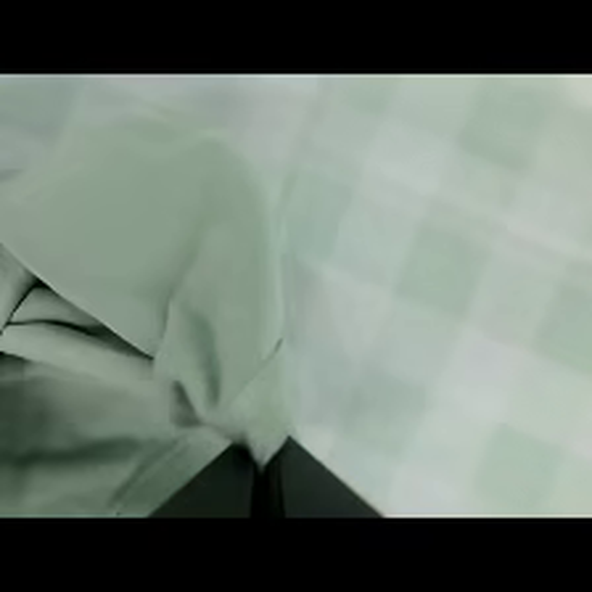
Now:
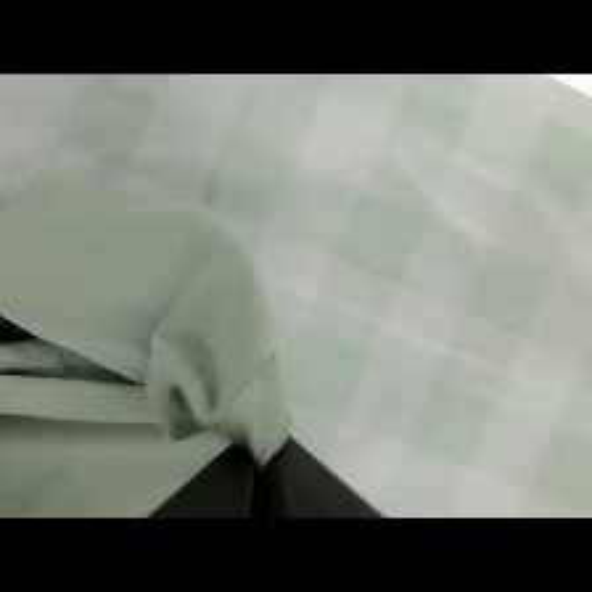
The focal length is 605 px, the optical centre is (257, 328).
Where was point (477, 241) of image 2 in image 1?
out of view
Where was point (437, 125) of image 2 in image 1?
out of view
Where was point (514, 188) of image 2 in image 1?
out of view
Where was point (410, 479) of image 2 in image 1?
[521, 389]
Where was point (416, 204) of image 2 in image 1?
out of view
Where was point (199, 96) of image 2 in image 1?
out of view
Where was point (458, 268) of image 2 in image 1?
out of view
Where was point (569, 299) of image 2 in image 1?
out of view
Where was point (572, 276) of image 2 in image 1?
out of view
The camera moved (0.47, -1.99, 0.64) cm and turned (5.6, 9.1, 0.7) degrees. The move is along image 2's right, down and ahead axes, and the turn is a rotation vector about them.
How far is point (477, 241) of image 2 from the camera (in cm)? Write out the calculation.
In image 1: out of view, so can't triangulate
Depth by eye ≈ 33.8 cm
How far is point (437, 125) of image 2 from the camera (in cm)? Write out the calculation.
In image 1: out of view, so can't triangulate
Depth by eye ≈ 33.3 cm
